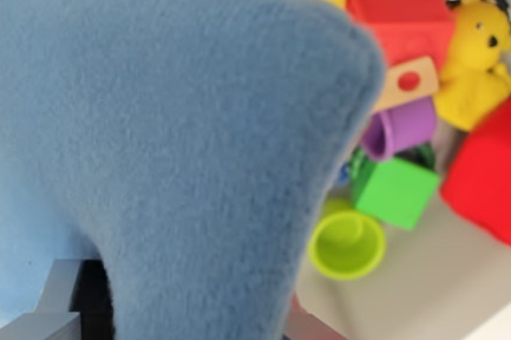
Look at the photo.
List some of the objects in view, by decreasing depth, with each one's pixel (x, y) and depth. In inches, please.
1. lime green cup: [346, 243]; 18.3 in
2. teal rubber block: [395, 191]; 16.7 in
3. purple cup: [391, 131]; 15.2 in
4. wooden block: [405, 83]; 15.0 in

